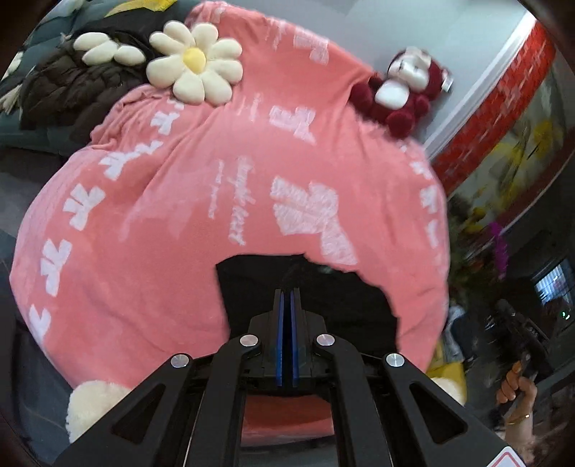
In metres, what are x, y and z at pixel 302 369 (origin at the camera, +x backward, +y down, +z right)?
(-0.065, 0.042, 0.005)

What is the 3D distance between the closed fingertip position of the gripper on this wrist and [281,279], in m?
0.248

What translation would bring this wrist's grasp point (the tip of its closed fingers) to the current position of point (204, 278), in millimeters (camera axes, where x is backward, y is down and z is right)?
(-215, 27, -137)

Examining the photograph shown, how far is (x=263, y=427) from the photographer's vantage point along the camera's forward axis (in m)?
0.249

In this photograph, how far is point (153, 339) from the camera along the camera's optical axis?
0.859 feet

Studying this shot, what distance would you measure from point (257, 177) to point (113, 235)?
1.199 ft

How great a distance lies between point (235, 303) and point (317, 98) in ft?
3.547

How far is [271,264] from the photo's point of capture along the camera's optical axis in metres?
0.387

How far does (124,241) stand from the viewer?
331mm

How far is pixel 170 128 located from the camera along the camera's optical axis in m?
0.575

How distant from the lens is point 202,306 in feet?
1.048

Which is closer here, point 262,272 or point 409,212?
point 262,272

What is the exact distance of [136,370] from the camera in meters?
0.223

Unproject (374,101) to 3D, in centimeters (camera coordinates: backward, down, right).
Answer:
(-95.6, -74.4, 46.2)

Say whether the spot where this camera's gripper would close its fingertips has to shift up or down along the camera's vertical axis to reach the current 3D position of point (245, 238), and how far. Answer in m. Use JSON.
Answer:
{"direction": "up", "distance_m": 0.039}

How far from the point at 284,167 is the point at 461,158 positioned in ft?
3.536

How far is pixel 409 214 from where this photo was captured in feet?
2.510

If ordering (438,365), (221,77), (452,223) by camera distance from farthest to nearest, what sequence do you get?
1. (452,223)
2. (438,365)
3. (221,77)

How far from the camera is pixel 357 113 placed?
1.040 metres

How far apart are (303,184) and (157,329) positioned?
1.670 ft

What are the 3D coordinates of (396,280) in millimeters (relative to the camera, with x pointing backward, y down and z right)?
(-604, 119, 325)

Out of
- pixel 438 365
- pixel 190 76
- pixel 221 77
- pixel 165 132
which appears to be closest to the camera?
pixel 165 132

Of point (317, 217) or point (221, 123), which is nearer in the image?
point (317, 217)

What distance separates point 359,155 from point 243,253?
2.564 ft

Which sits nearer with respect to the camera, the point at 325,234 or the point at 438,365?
the point at 325,234

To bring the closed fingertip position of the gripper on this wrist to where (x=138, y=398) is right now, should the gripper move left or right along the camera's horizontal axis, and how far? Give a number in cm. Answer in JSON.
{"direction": "left", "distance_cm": 4.2}

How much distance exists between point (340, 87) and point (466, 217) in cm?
129.4
